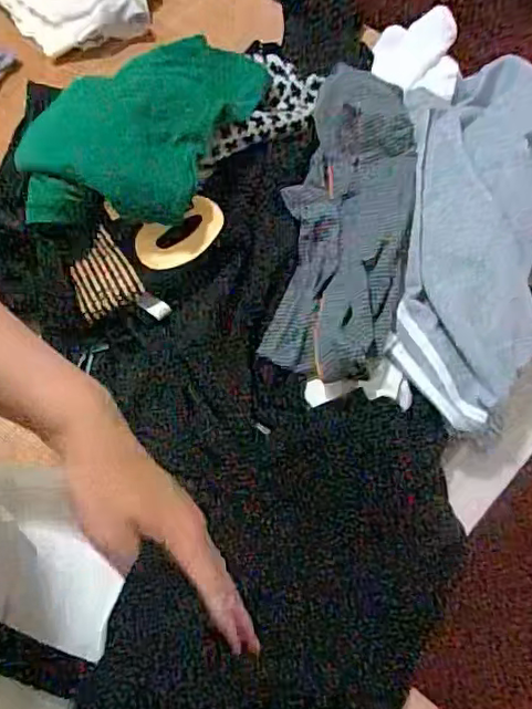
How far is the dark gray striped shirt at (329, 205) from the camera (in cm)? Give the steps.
Edge pixels: (368, 70), (322, 380)
Actual size ≈ 29.5 cm
Size in the image = √((368 - 322)² + (380 - 70)²) = 313 px
Focal length ≈ 640 px
Depth = focal length × actual size / size in the image = 640 × 29.5 / 313 = 60.3 cm
